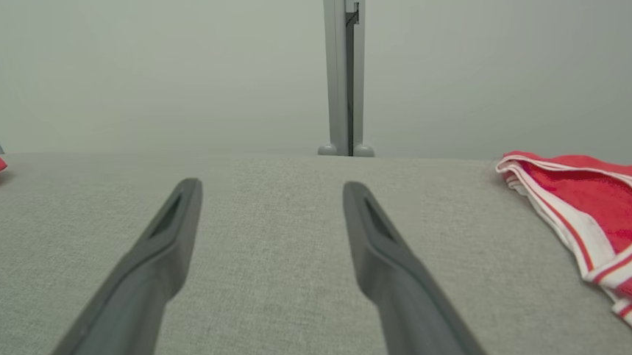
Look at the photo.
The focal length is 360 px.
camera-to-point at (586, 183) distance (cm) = 31.1
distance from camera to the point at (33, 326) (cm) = 22.2
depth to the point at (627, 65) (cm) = 57.4
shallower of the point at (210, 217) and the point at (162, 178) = point at (210, 217)
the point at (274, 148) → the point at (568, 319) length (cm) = 61.3
